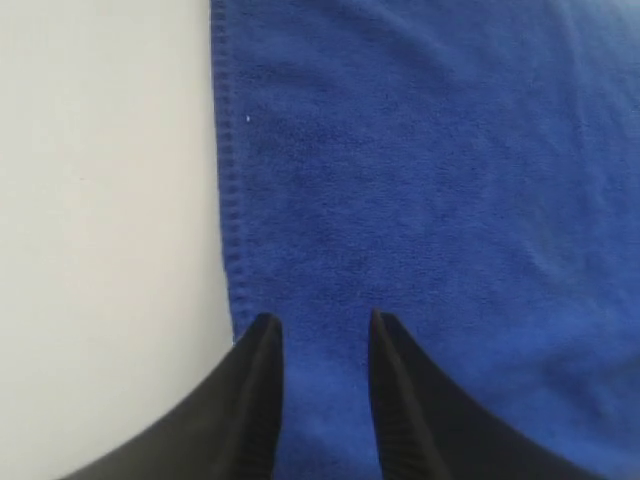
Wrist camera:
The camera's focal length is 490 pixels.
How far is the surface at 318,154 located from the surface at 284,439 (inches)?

They're about 3.9 inches apart.

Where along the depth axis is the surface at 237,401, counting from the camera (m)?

0.079 metres or so.

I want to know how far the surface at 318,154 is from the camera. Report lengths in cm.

I'd say 18.9 centimetres.

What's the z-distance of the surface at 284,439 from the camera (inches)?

Looks like 5.9 inches.

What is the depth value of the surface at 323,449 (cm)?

Close to 15.4 centimetres.

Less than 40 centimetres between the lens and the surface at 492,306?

Yep

